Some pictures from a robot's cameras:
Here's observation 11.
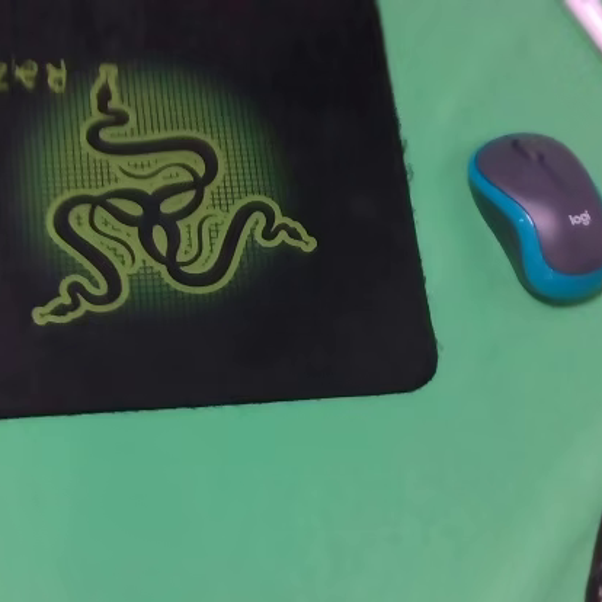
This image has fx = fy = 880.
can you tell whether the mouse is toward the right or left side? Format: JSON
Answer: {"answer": "right"}
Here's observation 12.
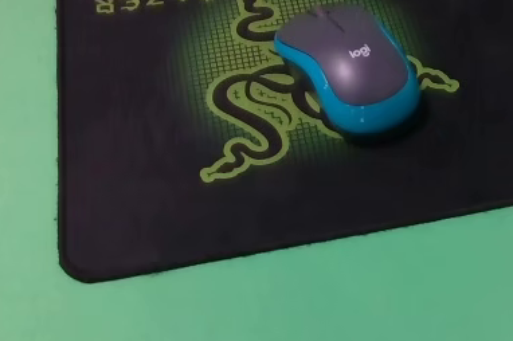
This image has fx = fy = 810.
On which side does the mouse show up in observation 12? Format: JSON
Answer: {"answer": "right"}
